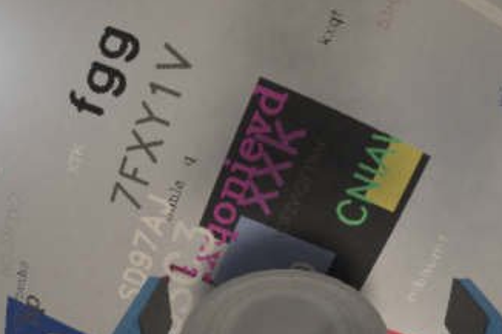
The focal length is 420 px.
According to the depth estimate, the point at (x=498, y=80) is 0.17 m from the camera.
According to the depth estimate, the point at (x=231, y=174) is 0.18 m from the camera.
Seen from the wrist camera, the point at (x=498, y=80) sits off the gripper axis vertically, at 0.07 m up.
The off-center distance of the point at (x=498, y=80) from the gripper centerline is 0.09 m to the right.
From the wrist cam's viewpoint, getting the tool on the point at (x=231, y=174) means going up.
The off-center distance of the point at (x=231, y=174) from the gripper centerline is 0.03 m to the left.
